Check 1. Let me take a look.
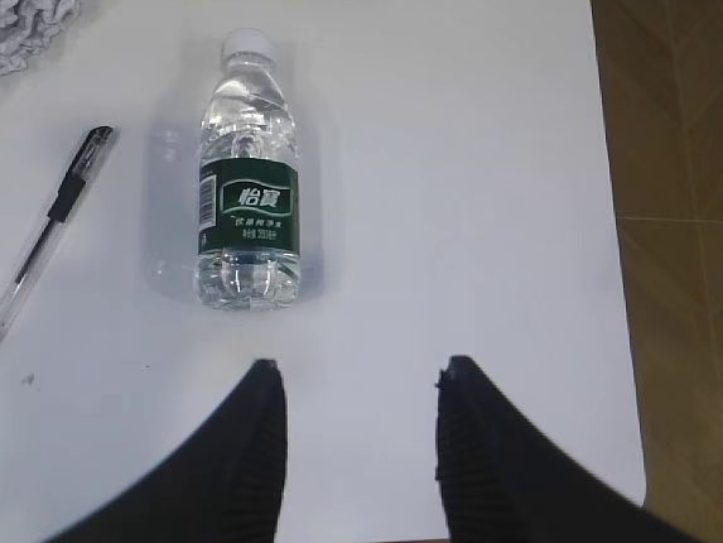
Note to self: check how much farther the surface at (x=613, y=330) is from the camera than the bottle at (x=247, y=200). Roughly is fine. 8 centimetres
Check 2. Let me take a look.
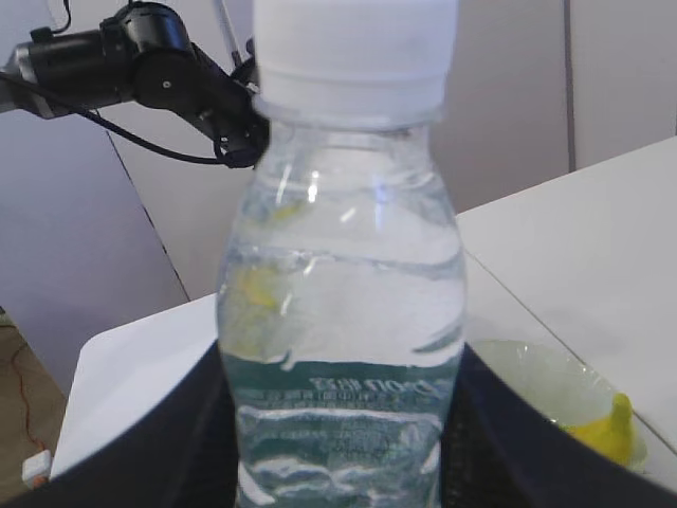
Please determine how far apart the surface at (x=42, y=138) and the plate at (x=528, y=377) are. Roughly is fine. 118 centimetres
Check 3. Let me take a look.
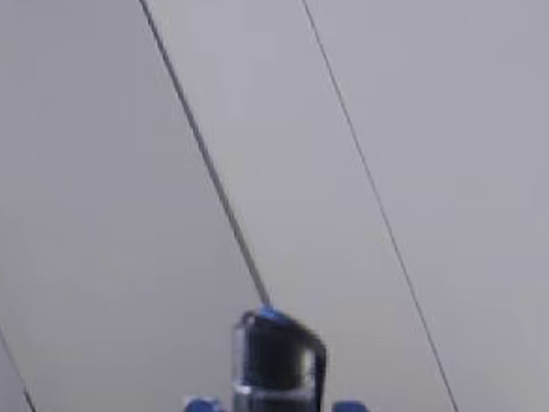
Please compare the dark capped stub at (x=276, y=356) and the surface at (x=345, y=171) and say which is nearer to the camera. The dark capped stub at (x=276, y=356)
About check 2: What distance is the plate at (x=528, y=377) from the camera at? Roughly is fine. 53 centimetres
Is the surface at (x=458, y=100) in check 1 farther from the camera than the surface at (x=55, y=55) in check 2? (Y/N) Y
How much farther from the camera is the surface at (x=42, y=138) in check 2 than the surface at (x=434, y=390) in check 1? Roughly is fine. 81 centimetres
